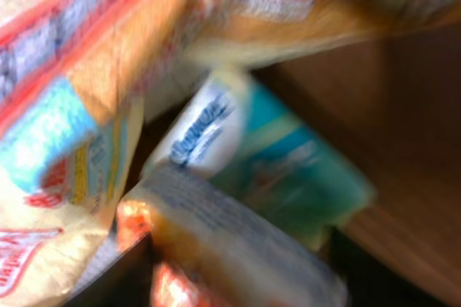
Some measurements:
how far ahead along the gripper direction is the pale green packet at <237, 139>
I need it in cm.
approx. 1.8 cm
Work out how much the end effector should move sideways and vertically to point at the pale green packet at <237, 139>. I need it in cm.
0.1 cm right, then 3.5 cm up
